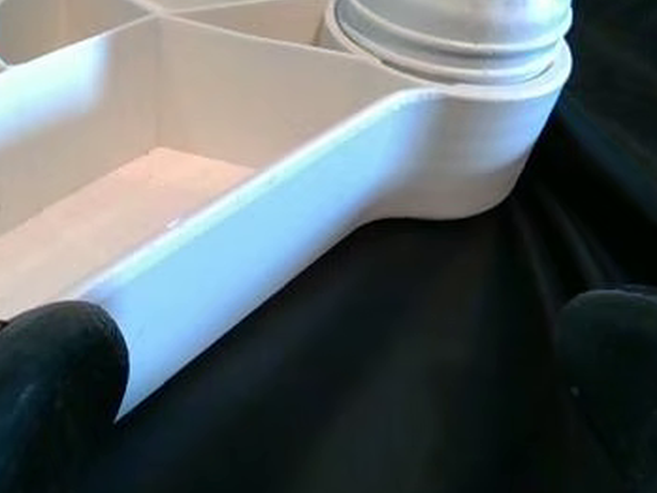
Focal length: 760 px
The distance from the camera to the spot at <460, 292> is 17 cm.
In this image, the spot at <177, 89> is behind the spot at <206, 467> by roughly 5 cm.
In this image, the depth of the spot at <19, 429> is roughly 7 cm.
